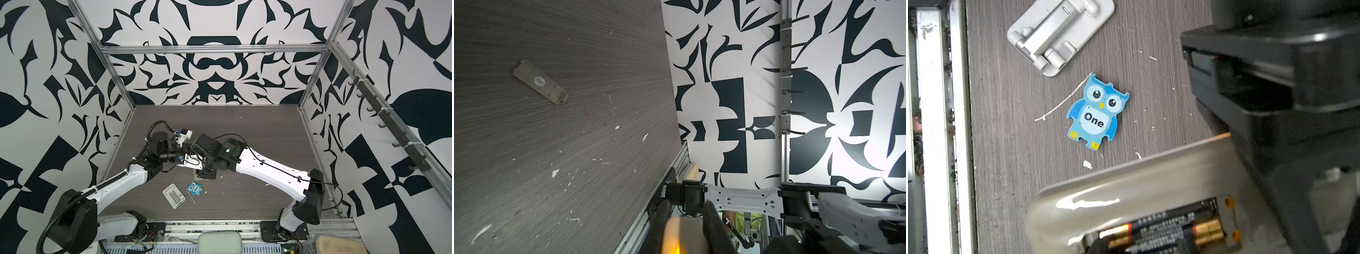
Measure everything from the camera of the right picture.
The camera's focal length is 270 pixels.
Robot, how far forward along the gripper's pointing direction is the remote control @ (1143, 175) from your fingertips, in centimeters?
1.4 centimeters
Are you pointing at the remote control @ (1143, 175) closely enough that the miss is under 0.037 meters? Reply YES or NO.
YES
